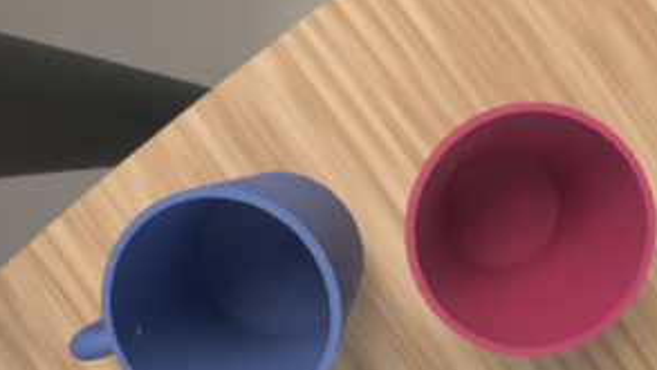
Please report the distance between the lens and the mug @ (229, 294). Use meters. 0.328m, roughly.
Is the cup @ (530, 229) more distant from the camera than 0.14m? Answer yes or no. Yes.
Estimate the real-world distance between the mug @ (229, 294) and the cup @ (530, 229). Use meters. They're about 0.138m apart.
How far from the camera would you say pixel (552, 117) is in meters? Approximately 0.231m.
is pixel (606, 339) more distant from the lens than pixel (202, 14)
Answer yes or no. No.
